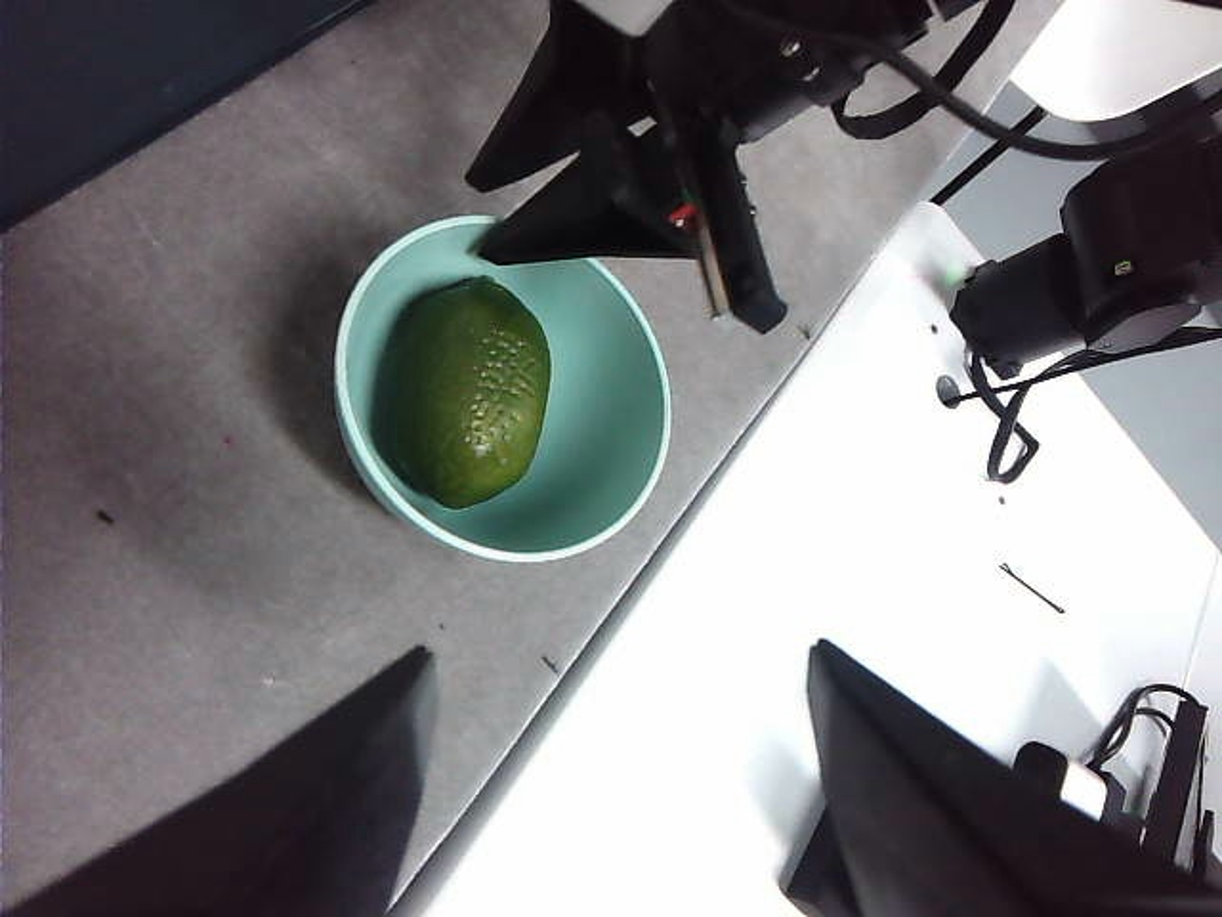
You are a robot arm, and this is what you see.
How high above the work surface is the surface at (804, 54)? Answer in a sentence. Its height is 15.4 cm.
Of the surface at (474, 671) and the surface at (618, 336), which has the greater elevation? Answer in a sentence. The surface at (618, 336) is higher.
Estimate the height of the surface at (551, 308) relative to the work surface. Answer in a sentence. It's 2.6 cm up.
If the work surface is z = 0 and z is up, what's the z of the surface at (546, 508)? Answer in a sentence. Its height is 2.6 cm.
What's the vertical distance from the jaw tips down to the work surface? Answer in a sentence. I'd estimate 20.0 cm.
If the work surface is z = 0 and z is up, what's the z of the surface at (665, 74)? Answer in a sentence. It's 12.1 cm up.
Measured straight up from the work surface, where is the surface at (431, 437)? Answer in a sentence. It's 4.4 cm up.
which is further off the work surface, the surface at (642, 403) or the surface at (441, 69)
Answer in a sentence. The surface at (642, 403) is higher.
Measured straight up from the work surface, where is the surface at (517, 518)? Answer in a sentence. Its height is 2.2 cm.
